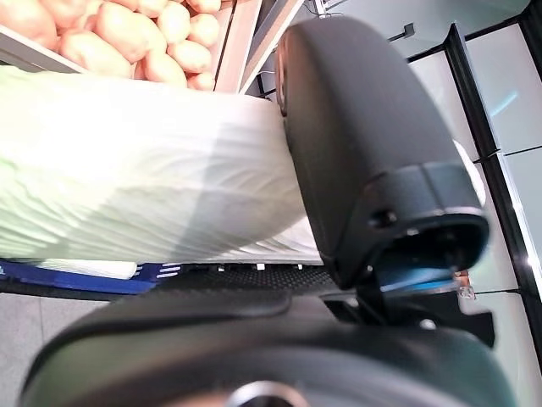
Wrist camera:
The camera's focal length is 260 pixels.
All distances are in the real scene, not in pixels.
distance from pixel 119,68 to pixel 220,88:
20.0 centimetres
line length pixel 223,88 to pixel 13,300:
61.8 centimetres
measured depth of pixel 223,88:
51.1 centimetres
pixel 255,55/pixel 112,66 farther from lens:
pixel 255,55
